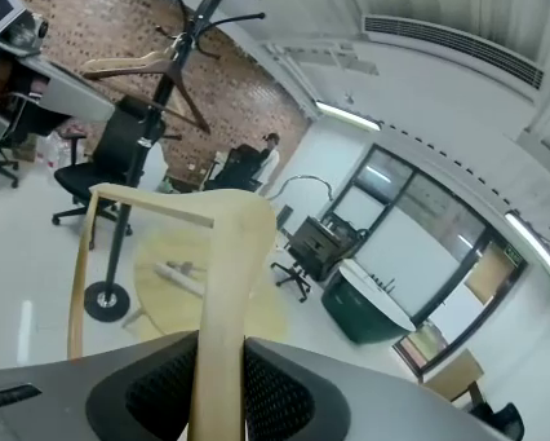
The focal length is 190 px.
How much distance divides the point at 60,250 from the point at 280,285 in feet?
10.94

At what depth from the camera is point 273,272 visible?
3795 mm

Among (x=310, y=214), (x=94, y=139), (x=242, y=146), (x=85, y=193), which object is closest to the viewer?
(x=85, y=193)

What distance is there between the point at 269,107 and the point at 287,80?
85.6 cm

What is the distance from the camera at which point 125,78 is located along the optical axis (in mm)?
2302

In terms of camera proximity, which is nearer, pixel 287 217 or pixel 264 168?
pixel 264 168

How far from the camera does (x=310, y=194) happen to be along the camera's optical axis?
6294 millimetres

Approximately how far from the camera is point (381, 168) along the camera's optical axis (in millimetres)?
5611

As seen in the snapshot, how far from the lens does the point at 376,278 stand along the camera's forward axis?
5.27 meters

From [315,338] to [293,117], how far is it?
564.2 centimetres

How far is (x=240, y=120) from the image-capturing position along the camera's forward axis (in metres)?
4.61

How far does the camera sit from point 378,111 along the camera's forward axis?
14.952 ft

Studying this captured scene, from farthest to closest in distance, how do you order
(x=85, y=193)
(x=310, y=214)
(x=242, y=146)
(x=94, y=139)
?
(x=310, y=214) → (x=242, y=146) → (x=94, y=139) → (x=85, y=193)

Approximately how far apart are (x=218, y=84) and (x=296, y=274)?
4227 mm

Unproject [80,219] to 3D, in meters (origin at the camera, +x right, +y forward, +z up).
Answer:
(-2.277, 1.630, 0.031)

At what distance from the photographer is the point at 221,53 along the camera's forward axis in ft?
10.69

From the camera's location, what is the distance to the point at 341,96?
16.124 ft

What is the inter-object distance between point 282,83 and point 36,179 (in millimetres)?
5576

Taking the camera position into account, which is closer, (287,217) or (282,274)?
(282,274)

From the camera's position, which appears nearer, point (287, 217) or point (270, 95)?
point (270, 95)

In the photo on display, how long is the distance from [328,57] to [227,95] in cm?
224.7

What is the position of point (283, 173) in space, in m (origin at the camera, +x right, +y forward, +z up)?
(0.317, 6.811, 1.573)

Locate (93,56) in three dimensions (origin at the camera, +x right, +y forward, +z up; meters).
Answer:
(-2.585, 1.702, 2.717)
